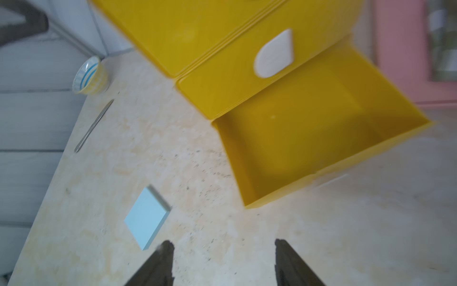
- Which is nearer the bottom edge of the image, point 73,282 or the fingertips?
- Point 73,282
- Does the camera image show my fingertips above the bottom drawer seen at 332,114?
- No
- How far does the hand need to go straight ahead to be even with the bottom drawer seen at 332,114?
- 15.9 cm
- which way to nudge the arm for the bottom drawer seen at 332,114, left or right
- Right
